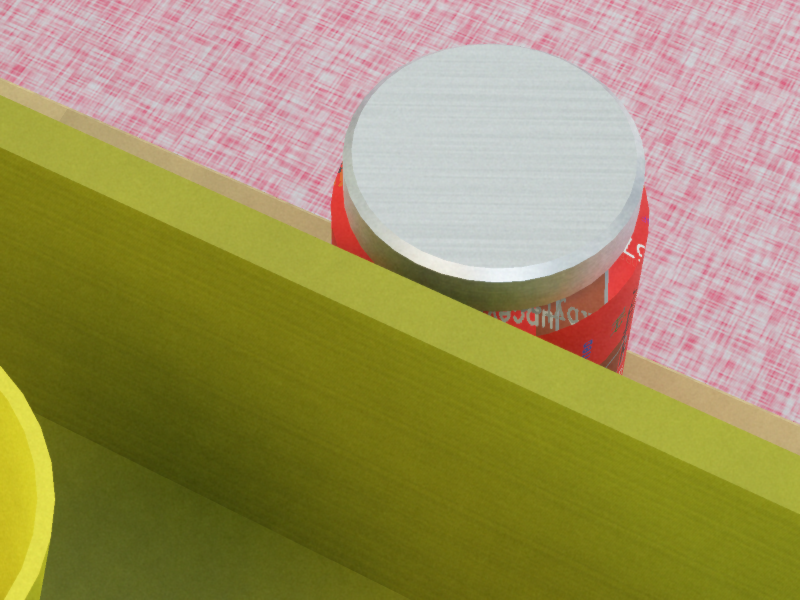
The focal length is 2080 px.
Q: what depth is pixel (578, 200) at
A: Its depth is about 17.4 inches.
Q: Tell me how much more distant pixel (211, 408) is than pixel (736, 494).
A: Pixel (211, 408) is 3.4 inches farther back.
Q: Depth to pixel (615, 317), please.
A: Estimated at 18.2 inches.
Q: Distance of pixel (371, 144) from the lens?
A: The camera is 17.7 inches from pixel (371, 144).
Q: Pixel (615, 317) to pixel (712, 79), how far?
A: Straight line: 50.9 inches.
Q: From where this photo was taken, how far away is pixel (0, 558)?
A: 15.9 inches.
Q: How far is pixel (211, 408) located from pixel (578, 200)?
A: Around 4.2 inches, point to point.
